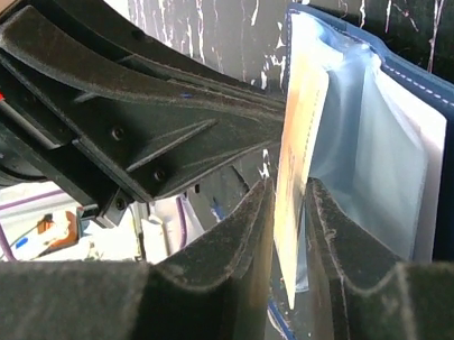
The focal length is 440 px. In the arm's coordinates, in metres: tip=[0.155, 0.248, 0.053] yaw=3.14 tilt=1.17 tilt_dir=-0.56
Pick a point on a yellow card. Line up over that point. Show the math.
Yellow card: pixel (306, 89)
Where the gripper would land: (297, 186)
Offset right in the image ≈ -0.004 m
Offset up in the image ≈ 0.033 m
Image right, in the arm's axes = (cos(yaw), sin(yaw)) = (cos(3.14), sin(3.14)) = (-1.000, 0.002)
Image up, in the arm's axes = (-sin(yaw), cos(yaw)) = (-0.002, -1.000)
Move = offset right × image right + offset up × image up = -0.004 × (-1.000, 0.002) + 0.033 × (-0.002, -1.000) = (0.004, -0.033) m
New position = tip + move = (0.155, 0.248) + (0.004, -0.033) = (0.159, 0.215) m
Length of the move = √(0.004² + (-0.033)²) = 0.033 m
Lined up to begin with (within 0.02 m)? 0.033 ≥ 0.02, so no
